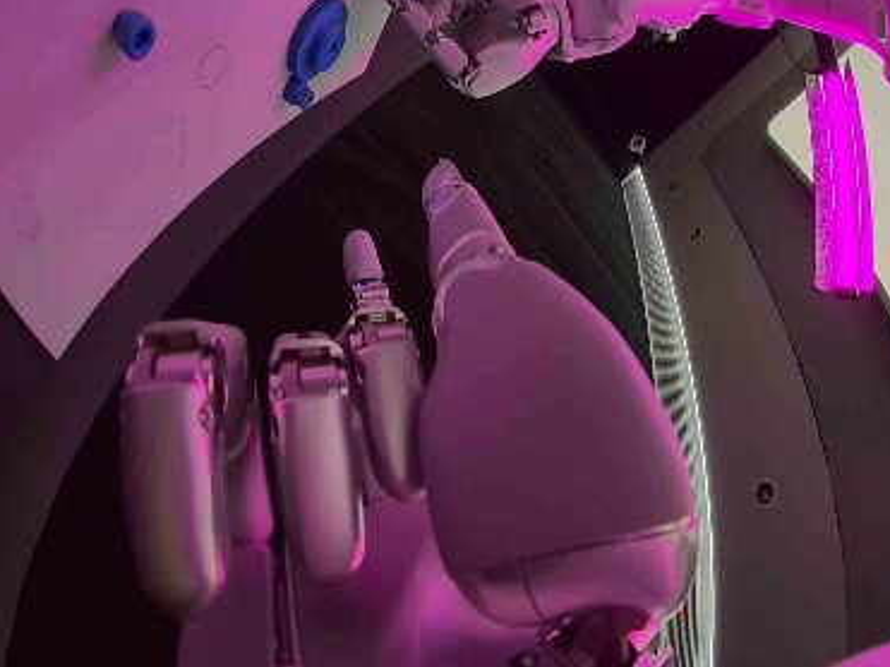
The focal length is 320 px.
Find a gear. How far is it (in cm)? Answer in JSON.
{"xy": [315, 46], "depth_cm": 21.0}
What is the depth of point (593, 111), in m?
2.36
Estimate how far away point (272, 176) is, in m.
0.34
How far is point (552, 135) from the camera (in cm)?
179.9
